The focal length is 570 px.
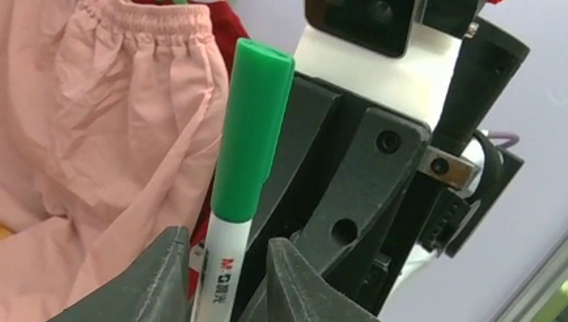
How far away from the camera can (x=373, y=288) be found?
8.12 inches

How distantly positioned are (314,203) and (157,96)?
1.333ft

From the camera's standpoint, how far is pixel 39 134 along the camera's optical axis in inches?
27.18

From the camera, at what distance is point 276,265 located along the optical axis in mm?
118

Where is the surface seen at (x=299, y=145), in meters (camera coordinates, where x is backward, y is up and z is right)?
(-0.192, 0.005, 0.004)

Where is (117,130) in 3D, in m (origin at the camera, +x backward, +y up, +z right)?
(-0.617, 0.034, -0.187)

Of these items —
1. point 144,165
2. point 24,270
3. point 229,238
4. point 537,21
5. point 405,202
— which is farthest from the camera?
point 537,21

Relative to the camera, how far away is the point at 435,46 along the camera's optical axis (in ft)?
0.65

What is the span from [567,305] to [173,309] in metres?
4.09

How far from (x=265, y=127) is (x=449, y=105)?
0.16 metres

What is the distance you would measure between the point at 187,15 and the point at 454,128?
35.2 centimetres

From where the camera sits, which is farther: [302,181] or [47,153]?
[47,153]

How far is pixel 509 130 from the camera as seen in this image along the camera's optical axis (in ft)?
2.48

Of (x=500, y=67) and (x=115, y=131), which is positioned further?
(x=115, y=131)

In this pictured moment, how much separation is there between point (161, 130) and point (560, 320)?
3765 millimetres

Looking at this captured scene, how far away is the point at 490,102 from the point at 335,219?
0.12 metres

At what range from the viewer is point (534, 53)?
72.3cm

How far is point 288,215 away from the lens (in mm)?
191

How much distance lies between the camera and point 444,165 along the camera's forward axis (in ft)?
0.67

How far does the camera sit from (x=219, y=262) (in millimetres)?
138

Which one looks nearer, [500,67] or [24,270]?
[500,67]

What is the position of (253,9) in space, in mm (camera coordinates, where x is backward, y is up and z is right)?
(-789, 209, -45)

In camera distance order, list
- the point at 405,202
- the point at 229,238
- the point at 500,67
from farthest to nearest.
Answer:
the point at 500,67 > the point at 405,202 > the point at 229,238
